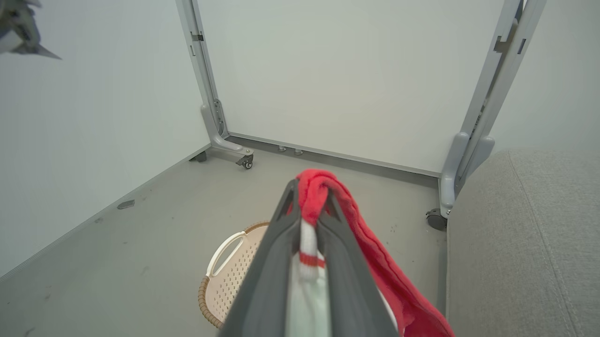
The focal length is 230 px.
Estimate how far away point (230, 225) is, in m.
0.740
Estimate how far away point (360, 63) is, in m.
0.719
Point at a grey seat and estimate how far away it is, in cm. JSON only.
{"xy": [524, 244], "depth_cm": 27.5}
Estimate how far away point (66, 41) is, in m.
0.529
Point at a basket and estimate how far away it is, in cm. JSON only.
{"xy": [230, 276], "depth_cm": 49.3}
